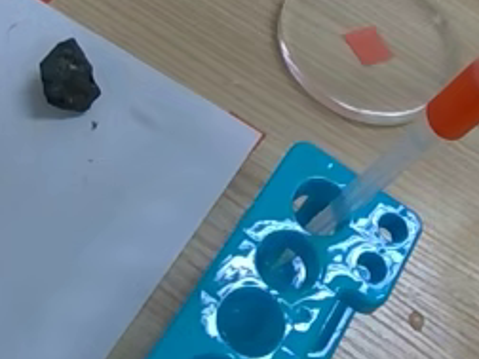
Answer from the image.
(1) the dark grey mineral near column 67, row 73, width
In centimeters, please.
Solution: I'd put it at 2 cm.
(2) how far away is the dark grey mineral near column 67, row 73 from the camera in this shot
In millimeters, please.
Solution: It's roughly 299 mm from the lens.
